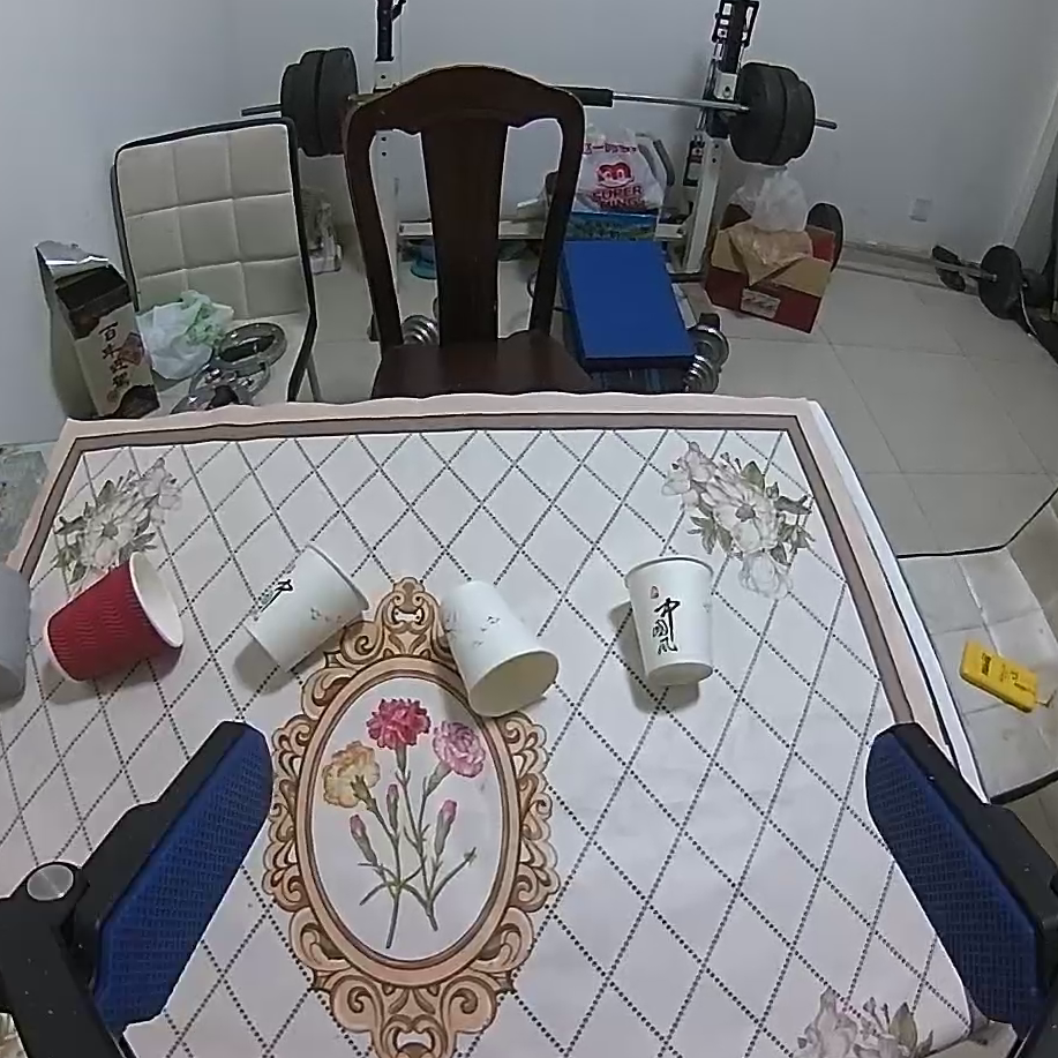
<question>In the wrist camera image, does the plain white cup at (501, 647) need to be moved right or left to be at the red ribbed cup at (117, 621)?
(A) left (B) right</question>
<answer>A</answer>
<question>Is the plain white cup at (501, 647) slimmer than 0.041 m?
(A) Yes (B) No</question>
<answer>B</answer>
